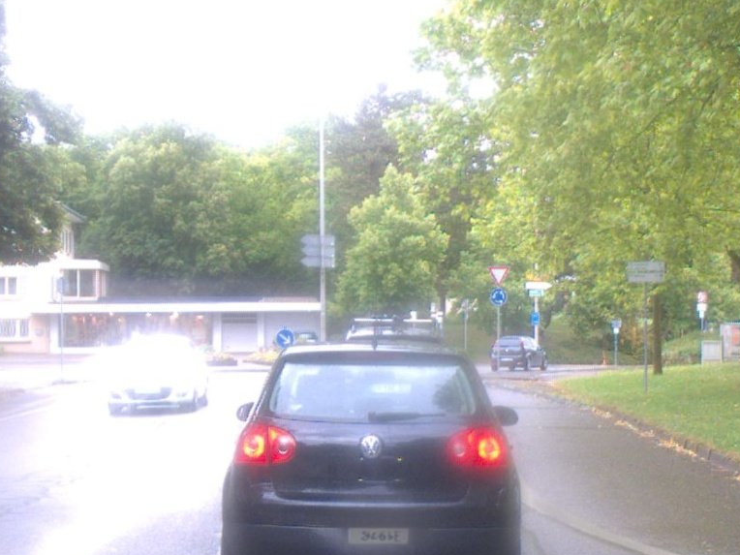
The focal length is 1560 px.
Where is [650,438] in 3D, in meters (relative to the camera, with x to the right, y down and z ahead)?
(4.58, 2.50, 25.41)

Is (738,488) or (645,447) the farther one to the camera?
(645,447)

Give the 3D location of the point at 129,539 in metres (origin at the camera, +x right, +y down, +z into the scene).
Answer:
(-1.83, 1.90, 11.87)

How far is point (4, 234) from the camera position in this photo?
46.2 m

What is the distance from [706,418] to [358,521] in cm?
1964

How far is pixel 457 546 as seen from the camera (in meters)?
8.25

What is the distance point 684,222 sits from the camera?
39611 millimetres

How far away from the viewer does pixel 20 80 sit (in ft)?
140

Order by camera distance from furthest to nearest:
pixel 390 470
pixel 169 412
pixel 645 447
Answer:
1. pixel 169 412
2. pixel 645 447
3. pixel 390 470

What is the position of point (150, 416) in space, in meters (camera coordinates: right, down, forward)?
(-4.17, 2.53, 29.77)

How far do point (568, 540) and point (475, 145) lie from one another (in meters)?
19.3

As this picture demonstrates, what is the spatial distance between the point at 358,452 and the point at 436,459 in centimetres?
43

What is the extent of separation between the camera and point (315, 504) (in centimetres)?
827

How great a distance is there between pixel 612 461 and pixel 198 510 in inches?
313

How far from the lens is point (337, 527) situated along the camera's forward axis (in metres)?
8.31

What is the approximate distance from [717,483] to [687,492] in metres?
1.12

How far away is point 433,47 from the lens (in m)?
32.1

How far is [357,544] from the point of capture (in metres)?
8.31

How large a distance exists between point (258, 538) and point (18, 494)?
778 cm

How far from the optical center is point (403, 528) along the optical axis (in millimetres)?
8307

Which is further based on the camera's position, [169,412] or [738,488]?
[169,412]

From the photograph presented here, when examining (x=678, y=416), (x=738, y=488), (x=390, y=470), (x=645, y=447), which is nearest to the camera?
(x=390, y=470)

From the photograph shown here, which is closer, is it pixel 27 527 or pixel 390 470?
pixel 390 470
